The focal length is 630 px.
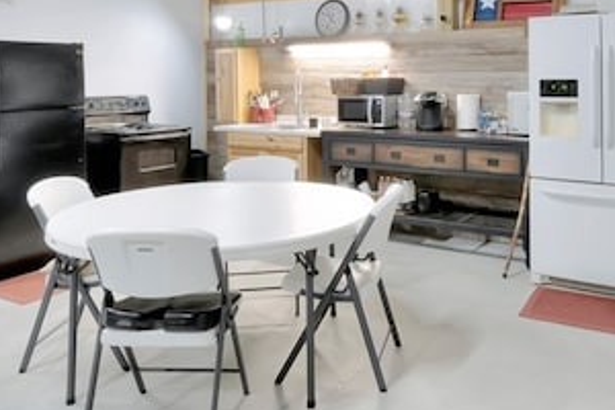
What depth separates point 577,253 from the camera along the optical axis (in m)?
3.73

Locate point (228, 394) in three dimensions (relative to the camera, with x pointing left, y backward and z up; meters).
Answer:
(0.31, -2.76, -0.77)

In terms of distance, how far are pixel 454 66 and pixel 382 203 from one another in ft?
8.79

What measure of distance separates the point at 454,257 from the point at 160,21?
365 cm

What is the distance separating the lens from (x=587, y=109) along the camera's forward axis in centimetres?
352

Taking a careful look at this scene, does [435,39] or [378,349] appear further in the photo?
[435,39]

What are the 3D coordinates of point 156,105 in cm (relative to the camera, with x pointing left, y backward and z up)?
(142, -624, 98)

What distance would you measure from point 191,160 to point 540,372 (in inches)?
160

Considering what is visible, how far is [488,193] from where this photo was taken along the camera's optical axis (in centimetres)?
491

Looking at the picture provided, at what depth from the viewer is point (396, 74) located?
17.2 feet

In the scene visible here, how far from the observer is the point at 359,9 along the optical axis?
17.8ft

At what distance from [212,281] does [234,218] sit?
1.55 ft

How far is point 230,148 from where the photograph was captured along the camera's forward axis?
5.76 meters

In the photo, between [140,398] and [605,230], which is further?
[605,230]

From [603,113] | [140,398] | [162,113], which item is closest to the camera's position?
[140,398]

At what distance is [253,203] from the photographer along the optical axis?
2.88 meters

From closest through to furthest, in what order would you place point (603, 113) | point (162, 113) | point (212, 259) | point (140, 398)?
1. point (212, 259)
2. point (140, 398)
3. point (603, 113)
4. point (162, 113)

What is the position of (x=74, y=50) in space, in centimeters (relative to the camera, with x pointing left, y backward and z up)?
(165, -467, 113)

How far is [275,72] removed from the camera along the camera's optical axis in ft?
19.9

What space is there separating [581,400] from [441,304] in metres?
1.19

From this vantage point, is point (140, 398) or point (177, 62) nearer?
point (140, 398)

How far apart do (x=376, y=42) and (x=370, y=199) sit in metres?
2.69

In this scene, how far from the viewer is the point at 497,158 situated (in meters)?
4.16
